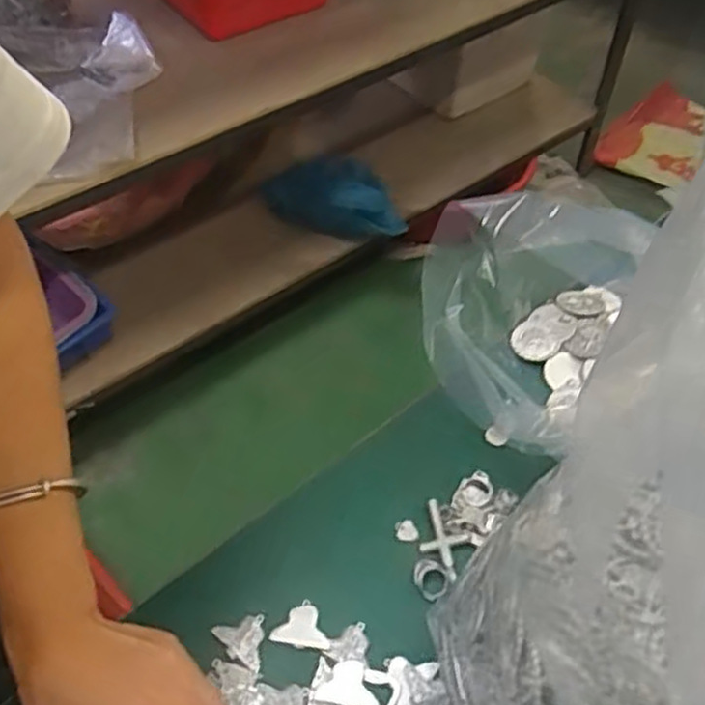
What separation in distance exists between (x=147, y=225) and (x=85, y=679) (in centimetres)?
108.7

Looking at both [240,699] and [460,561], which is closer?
[240,699]

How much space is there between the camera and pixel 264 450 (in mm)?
1419

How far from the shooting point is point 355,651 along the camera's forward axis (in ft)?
1.494

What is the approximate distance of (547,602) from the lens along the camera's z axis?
13.87 inches

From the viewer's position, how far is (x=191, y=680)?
39.9 centimetres

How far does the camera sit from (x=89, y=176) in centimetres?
89.1

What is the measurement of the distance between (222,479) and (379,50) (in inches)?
32.53

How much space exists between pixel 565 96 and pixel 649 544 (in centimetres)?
154.3

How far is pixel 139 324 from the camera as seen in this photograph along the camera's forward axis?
1356mm

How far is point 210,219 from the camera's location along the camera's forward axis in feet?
4.496

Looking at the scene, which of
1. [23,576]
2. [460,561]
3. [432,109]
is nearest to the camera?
[23,576]

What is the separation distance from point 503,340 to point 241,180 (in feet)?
2.973

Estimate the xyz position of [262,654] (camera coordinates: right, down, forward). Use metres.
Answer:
(-0.056, 0.178, 0.455)

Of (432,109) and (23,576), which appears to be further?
(432,109)

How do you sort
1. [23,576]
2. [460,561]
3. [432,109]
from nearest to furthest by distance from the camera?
[23,576]
[460,561]
[432,109]

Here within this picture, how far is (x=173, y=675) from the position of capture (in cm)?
39.2

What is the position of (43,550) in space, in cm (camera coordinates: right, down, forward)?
(-17.0, 10.6, 39.8)

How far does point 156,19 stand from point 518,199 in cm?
87.9

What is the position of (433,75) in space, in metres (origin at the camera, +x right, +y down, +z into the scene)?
(0.183, -0.639, 1.581)

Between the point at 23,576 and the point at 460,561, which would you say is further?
the point at 460,561

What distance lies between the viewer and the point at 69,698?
14.74 inches

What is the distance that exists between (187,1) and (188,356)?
26.41 inches
